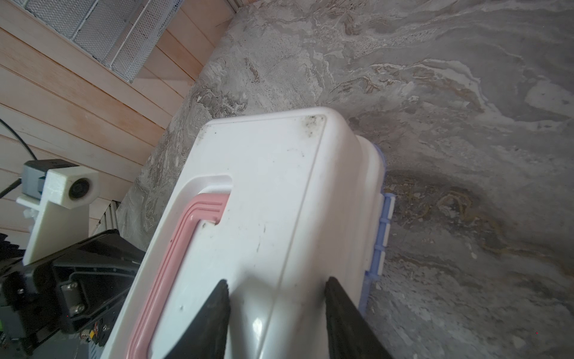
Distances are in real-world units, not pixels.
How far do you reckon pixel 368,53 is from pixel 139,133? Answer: 67.6 centimetres
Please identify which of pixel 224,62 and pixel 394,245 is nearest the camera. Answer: pixel 394,245
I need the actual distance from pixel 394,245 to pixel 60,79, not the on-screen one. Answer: 77.4 centimetres
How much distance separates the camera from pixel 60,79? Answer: 50.3 centimetres
